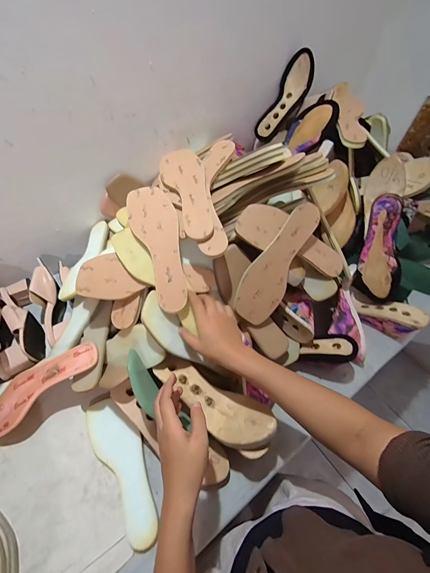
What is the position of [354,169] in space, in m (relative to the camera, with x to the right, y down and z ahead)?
(0.361, -0.303, 0.701)

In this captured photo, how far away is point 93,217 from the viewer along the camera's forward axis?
27.80 inches

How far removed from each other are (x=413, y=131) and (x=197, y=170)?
890mm

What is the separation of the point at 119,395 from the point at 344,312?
0.504 m

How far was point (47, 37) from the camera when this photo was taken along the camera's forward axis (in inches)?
17.86

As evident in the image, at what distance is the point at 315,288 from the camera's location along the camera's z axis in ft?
1.808

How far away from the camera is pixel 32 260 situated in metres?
0.679

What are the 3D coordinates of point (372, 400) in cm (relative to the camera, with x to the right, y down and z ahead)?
(69.9, 50.5, 120.7)

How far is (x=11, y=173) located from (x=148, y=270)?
0.350 meters

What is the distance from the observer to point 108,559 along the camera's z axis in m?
0.411

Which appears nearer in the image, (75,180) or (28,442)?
(28,442)

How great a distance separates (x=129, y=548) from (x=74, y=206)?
26.69 inches

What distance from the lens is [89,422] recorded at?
523 millimetres

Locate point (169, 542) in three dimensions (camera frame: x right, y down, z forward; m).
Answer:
(-0.048, 0.270, 0.286)

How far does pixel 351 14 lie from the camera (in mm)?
818

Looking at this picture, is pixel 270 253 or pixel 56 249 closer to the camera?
pixel 270 253

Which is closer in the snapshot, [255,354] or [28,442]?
[255,354]

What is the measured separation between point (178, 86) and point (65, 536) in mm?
887

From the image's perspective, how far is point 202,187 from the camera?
49.4 cm

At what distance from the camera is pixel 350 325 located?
23.72 inches

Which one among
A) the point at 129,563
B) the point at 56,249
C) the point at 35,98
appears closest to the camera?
the point at 129,563

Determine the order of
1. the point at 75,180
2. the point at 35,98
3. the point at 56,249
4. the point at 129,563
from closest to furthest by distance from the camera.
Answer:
the point at 129,563, the point at 35,98, the point at 75,180, the point at 56,249

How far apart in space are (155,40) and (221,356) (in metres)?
0.622
